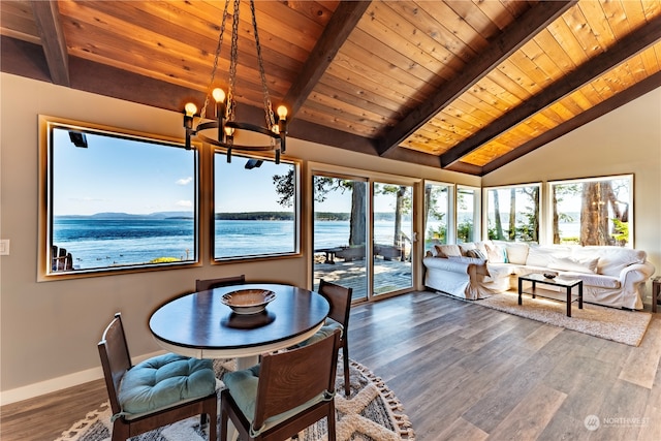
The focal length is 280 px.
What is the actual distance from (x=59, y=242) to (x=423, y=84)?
416 cm

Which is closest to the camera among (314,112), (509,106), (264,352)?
(264,352)

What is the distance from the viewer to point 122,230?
260 cm

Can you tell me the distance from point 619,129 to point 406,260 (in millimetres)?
4269

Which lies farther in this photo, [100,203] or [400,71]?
[400,71]

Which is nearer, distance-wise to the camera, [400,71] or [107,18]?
[107,18]

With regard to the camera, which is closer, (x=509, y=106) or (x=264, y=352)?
(x=264, y=352)

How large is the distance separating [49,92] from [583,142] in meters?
7.63

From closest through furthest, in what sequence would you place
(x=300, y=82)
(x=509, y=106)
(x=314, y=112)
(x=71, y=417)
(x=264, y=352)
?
(x=264, y=352) → (x=71, y=417) → (x=300, y=82) → (x=314, y=112) → (x=509, y=106)

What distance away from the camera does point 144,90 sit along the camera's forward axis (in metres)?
2.61

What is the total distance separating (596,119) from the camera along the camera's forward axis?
500 centimetres

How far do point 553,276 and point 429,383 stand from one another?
10.7ft

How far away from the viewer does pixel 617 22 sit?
316cm

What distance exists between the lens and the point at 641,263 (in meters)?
4.13

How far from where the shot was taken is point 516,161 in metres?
6.11

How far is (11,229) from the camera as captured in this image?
2.09 m

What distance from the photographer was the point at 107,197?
2527mm

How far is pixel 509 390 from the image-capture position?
7.20 feet

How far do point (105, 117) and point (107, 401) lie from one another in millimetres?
2339

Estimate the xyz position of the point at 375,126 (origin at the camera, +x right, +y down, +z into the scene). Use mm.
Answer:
(689, -1441, 4223)

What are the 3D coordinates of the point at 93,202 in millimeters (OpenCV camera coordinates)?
(-2119, -157, 2461)

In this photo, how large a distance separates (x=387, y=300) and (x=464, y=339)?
164 centimetres

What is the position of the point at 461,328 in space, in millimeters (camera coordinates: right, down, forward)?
(1630, 1353, 3436)
